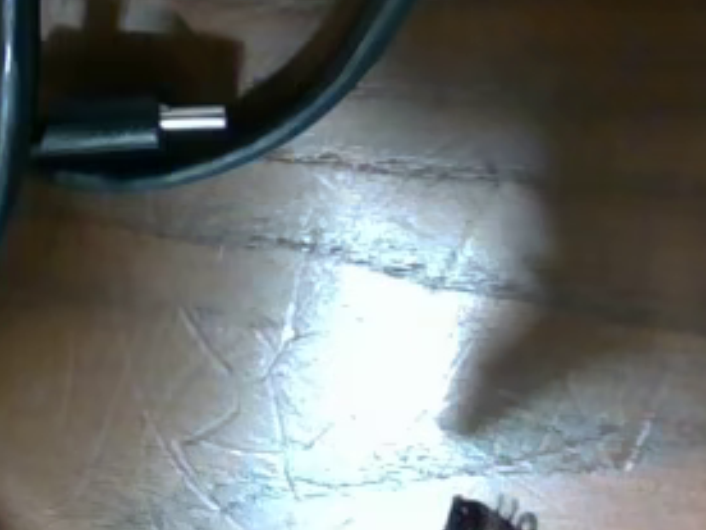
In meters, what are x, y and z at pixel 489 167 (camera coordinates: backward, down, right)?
(-0.091, -0.010, 0.013)

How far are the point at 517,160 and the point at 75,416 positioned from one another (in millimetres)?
70

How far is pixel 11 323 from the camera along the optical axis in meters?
0.109

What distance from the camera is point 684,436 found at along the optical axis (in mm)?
106

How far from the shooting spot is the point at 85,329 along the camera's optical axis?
10.8cm

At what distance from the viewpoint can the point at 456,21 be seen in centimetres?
8.4

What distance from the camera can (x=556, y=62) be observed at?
0.086 meters

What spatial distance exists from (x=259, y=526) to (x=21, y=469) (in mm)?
39

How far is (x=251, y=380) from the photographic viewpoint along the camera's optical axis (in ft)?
0.357

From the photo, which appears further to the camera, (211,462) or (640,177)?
(211,462)

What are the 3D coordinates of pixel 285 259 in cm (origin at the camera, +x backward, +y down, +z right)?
(-9.9, -0.1, -0.8)

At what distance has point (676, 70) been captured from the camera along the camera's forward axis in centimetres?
8.5

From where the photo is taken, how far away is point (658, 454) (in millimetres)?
107

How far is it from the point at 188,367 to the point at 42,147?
0.037 meters

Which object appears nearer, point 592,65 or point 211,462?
point 592,65

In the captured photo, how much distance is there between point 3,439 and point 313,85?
0.245 feet

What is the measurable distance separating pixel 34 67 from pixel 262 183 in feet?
0.092

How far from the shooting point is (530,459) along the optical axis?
11.0 cm

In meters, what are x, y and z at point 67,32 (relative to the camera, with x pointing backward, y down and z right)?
(-0.087, -0.026, -0.031)

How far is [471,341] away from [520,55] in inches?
1.32

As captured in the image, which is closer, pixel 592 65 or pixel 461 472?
pixel 592 65
